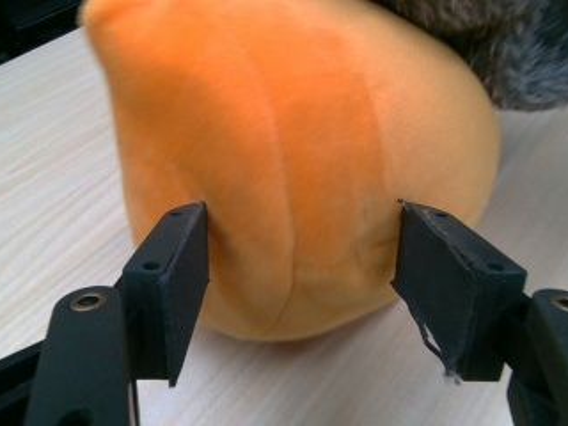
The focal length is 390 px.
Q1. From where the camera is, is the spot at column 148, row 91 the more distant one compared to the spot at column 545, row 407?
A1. yes

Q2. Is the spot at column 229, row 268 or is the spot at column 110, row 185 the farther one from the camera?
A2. The spot at column 110, row 185 is the farther one.

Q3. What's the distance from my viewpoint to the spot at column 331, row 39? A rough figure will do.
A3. Its depth is about 13 centimeters.

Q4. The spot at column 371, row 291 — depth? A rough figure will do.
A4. 12 centimeters from the camera.

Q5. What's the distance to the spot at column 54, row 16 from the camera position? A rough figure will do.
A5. 103 centimeters.

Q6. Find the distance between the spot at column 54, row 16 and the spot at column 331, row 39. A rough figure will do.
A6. Somewhere around 121 centimeters.

